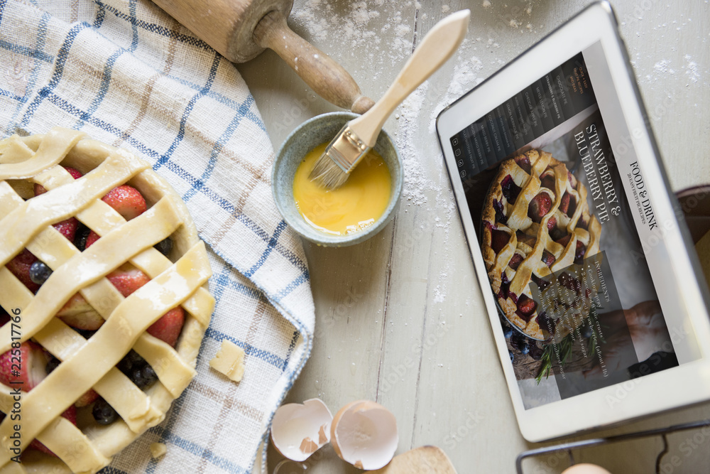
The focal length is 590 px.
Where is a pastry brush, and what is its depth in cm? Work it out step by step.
Position in the image: (384, 106)
Edges: (319, 182), (468, 10)
Span in pixels = sqrt((468 - 319)**2 + (182 - 10)**2) = 228 px
Physical span ~ 14.6 cm
Distance = focal length * physical span / span in pixels = 590 * 14.6 / 228 = 37.8 cm
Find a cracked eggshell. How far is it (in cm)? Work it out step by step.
Position in the image: (301, 428)
Edges: (276, 450), (326, 406)
Span in pixels = sqrt((326 - 276)**2 + (450 - 406)**2) = 67 px
Physical span ~ 4.8 cm
Distance = focal length * physical span / span in pixels = 590 * 4.8 / 67 = 42.3 cm
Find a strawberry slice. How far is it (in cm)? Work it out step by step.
Position in the image: (67, 415)
Edges: (39, 450), (76, 408)
Span in pixels = sqrt((76 - 39)**2 + (450 - 408)**2) = 56 px
Physical span ~ 3.6 cm
Distance = focal length * physical span / span in pixels = 590 * 3.6 / 56 = 37.9 cm
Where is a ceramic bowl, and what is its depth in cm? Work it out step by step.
Position in the image: (297, 154)
Edges: (281, 147), (392, 215)
Span in pixels = sqrt((392 - 281)**2 + (215 - 147)**2) = 130 px
Physical span ~ 9.2 cm
Distance = focal length * physical span / span in pixels = 590 * 9.2 / 130 = 41.8 cm
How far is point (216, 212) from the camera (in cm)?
44.4
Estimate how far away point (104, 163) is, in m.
0.40
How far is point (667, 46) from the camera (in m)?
0.42
